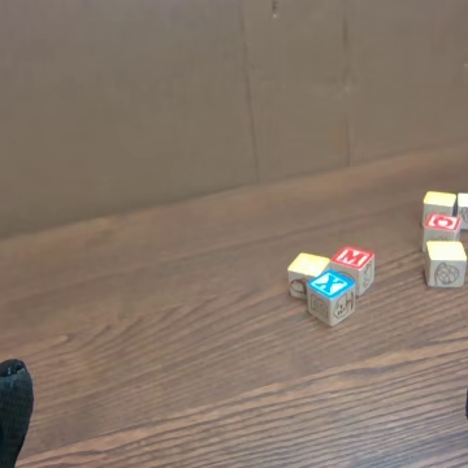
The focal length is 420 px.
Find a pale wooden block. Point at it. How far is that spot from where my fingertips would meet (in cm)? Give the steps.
Where the fingertips would meet: at (242, 384), depth ≈ 9.5 cm
Pale wooden block: at (445, 258), depth ≈ 36.2 cm
Ahead = object depth − fingertip depth = 36.2 − 9.5 = 26.7 cm
Right of the fingertips ≈ 17.2 cm
Down from the fingertips ≈ -1.4 cm
Total distance = √(ahead² + right² + down²) = √(26.7² + 17.2² + (-1.4)²) = 31.8 cm
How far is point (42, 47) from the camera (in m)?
0.508
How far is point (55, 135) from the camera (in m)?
0.556
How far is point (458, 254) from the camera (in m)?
0.364
